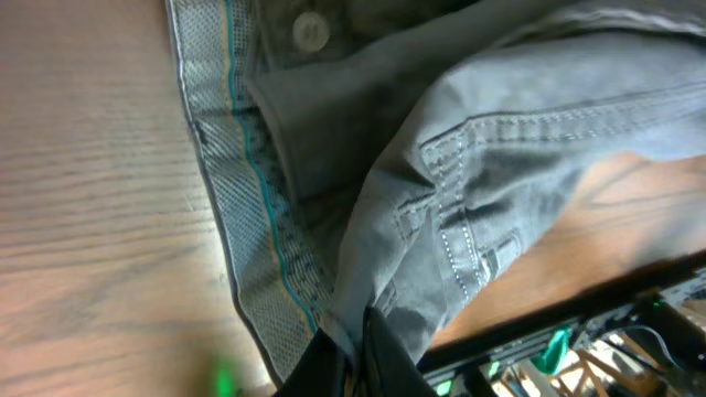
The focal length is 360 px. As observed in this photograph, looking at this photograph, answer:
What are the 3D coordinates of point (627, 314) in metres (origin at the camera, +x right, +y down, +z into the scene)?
(0.337, 0.144, 0.442)

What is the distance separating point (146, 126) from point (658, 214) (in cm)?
49.3

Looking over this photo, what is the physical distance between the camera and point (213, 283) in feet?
0.727

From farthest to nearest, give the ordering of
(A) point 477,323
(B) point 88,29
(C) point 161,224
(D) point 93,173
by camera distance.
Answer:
(A) point 477,323
(C) point 161,224
(D) point 93,173
(B) point 88,29

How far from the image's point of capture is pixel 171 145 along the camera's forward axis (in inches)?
6.57

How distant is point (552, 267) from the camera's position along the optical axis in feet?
1.212

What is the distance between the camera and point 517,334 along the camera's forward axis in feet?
1.288

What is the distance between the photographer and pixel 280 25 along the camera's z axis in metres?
0.155

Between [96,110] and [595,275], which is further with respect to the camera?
[595,275]

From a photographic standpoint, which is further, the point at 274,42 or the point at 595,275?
the point at 595,275

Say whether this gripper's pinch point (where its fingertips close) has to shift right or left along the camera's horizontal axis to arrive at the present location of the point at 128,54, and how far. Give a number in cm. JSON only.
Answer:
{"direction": "left", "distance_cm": 9.0}

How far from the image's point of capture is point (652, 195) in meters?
0.365

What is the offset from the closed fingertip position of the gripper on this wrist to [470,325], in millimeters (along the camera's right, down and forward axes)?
(120, 99, 279)

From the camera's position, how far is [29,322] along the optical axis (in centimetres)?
19.1

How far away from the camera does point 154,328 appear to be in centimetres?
22.4

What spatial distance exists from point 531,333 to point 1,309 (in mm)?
441

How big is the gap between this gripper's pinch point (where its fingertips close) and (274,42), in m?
0.125

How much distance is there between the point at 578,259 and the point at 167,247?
1.285 feet

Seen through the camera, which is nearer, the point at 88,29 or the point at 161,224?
the point at 88,29

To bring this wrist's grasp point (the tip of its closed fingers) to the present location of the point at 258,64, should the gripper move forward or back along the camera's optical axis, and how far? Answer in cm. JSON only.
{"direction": "forward", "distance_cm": 6.4}

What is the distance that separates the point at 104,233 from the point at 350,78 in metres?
0.145

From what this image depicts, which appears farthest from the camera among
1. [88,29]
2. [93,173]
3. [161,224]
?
[161,224]

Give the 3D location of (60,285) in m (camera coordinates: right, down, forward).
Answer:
(-0.155, 0.045, 0.185)

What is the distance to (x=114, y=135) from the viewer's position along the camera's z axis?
0.510 ft

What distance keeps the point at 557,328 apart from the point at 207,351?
37.4 cm

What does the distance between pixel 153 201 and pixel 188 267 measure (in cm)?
4.9

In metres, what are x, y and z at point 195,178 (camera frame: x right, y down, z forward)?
(-0.081, -0.011, 0.180)
